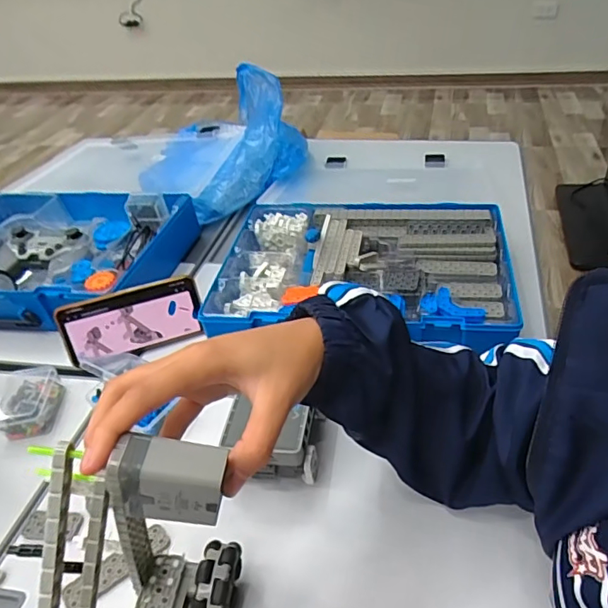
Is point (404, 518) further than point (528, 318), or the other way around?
point (528, 318)

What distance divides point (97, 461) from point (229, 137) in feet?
2.806

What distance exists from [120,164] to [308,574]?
39.03 inches

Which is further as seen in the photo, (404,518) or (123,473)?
(404,518)

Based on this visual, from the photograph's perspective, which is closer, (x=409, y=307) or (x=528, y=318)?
(x=409, y=307)

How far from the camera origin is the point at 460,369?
38.1 cm

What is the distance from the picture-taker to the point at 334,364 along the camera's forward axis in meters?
0.332

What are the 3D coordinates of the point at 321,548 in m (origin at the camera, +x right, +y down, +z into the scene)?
(0.016, 0.212, 0.429)

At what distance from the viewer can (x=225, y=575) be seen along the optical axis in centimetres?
36.7

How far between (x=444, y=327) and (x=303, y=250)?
0.273 metres

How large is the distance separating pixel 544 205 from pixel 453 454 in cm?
170.4

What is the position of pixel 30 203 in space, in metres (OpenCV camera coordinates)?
(-0.455, -0.168, 0.909)

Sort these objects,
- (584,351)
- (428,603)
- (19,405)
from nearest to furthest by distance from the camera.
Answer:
(584,351) → (428,603) → (19,405)

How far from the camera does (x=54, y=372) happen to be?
2.026 feet

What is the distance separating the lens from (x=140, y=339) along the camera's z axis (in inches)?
25.43

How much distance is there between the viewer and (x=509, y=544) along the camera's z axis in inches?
15.82

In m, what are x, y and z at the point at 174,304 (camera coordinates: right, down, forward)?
(-0.159, 0.002, 0.649)

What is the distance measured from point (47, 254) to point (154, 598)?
0.559 meters

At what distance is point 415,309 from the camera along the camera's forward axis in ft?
1.909

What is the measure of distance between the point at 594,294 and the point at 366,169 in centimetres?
77.3

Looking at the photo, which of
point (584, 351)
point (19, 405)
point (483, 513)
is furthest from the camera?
point (19, 405)

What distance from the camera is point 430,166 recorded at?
0.947 metres

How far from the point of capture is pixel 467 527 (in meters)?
0.420
